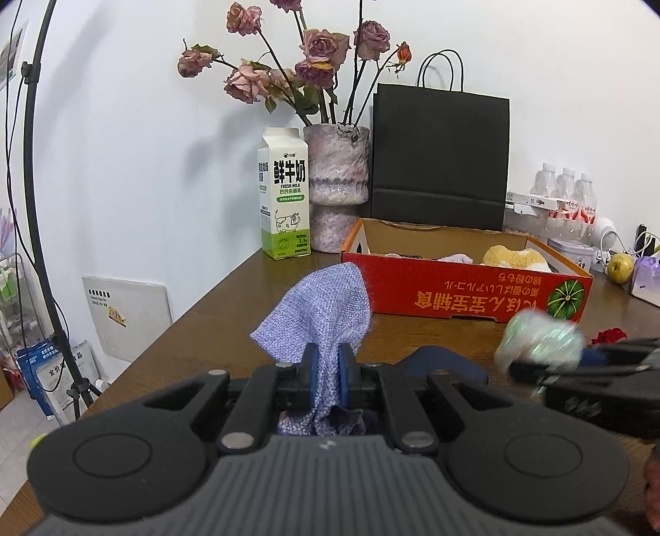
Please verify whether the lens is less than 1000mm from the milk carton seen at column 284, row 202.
Yes
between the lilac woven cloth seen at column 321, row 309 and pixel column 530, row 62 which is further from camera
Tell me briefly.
Pixel column 530, row 62 is further away.
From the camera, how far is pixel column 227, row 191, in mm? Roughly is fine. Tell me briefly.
Approximately 693mm.
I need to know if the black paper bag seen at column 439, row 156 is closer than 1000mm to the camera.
Yes
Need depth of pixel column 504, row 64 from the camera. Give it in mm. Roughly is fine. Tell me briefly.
Depth: 488mm.
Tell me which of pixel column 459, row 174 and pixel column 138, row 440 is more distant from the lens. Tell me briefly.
I think pixel column 459, row 174.
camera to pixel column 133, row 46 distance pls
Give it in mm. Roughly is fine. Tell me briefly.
That's 568mm.
